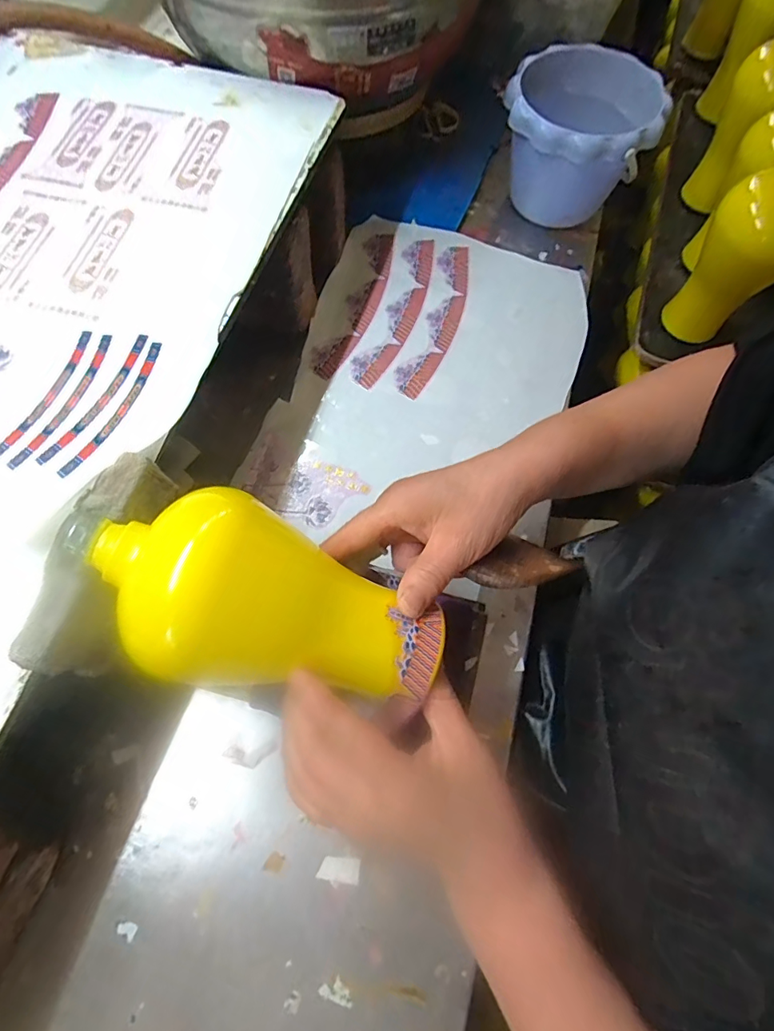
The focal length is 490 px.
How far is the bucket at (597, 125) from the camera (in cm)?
54.3
